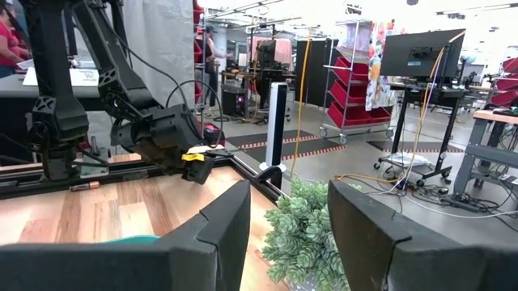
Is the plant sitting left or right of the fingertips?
right
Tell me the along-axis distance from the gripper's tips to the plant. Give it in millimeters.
112 mm
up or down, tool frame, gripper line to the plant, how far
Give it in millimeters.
132 mm down
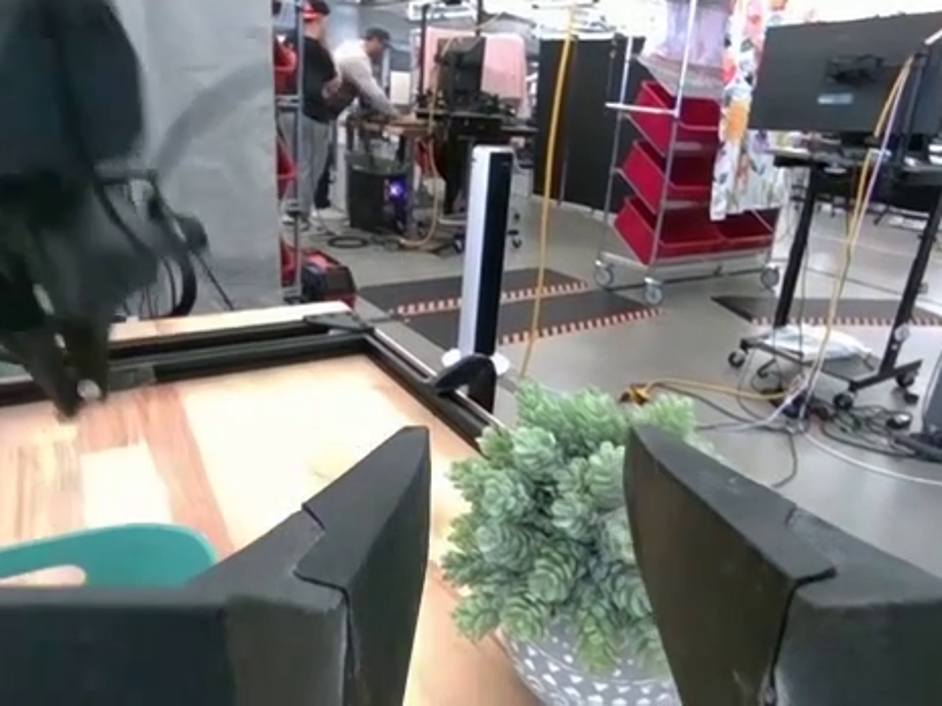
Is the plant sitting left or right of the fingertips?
right
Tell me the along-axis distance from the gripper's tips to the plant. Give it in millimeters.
119 mm
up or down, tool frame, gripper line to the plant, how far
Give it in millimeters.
116 mm down
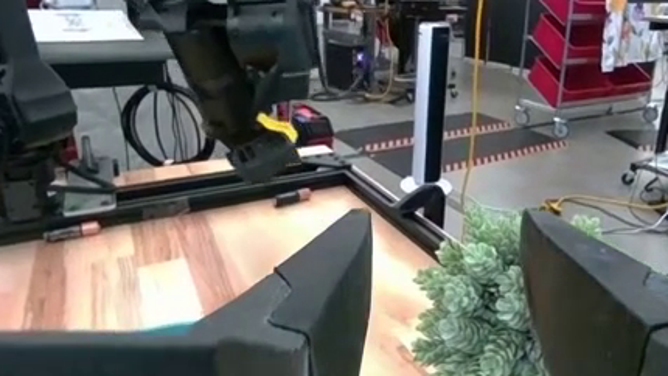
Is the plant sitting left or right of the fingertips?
right
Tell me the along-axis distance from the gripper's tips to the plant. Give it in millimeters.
117 mm
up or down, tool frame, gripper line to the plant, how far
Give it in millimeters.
137 mm down
